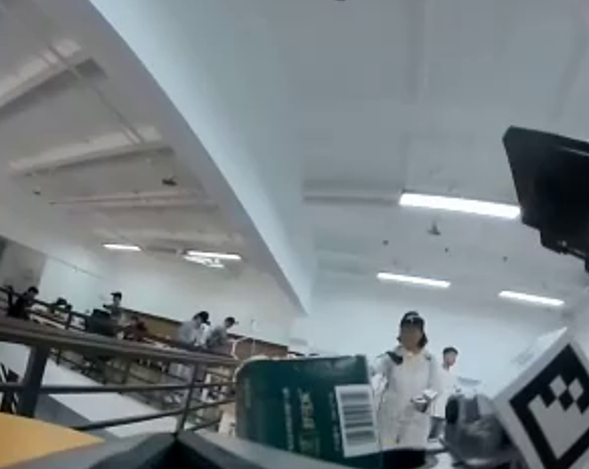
Of the surface at (146, 57) and the surface at (359, 241), the camera is farther from the surface at (359, 241).
Straight-line distance, the surface at (197, 227) to the surface at (304, 146): 2.8 m.
Of the surface at (96, 189) and the surface at (290, 330), the camera is closer to the surface at (96, 189).
The z-distance from the camera to the surface at (434, 182) is 4.0 m.
The distance from the camera to the surface at (304, 146) is 3.7 m.
The estimated distance from the surface at (434, 182) to the surface at (359, 241) is 1.7 m.
The surface at (197, 227) lies at roughly 5.5 m from the camera.
